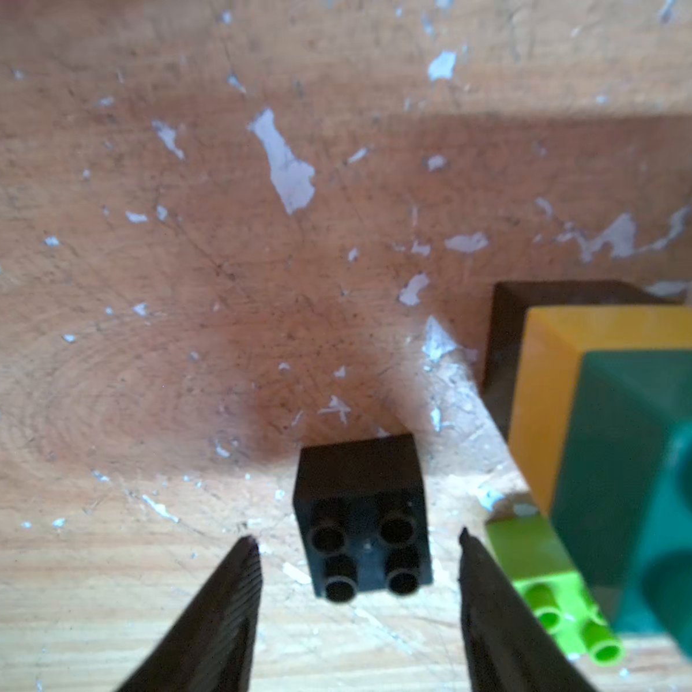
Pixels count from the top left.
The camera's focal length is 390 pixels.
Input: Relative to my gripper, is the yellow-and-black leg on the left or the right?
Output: Right
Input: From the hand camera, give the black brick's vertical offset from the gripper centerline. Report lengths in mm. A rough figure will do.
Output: 11 mm up
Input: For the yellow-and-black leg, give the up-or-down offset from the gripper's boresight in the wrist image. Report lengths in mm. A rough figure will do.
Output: 55 mm up
